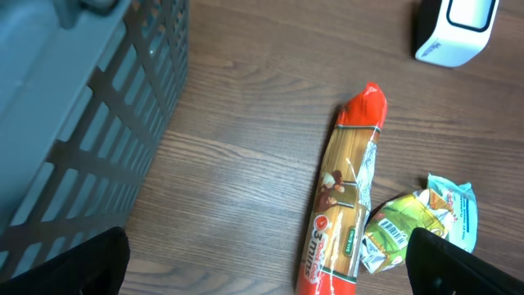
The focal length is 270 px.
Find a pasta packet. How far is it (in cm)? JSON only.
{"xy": [328, 271], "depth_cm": 28.5}
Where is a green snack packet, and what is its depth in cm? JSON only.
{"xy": [437, 209], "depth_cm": 33.2}
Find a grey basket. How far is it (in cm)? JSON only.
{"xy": [84, 121], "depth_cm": 12.8}
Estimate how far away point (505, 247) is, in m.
0.390
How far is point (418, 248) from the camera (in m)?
0.082
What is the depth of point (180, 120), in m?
0.352
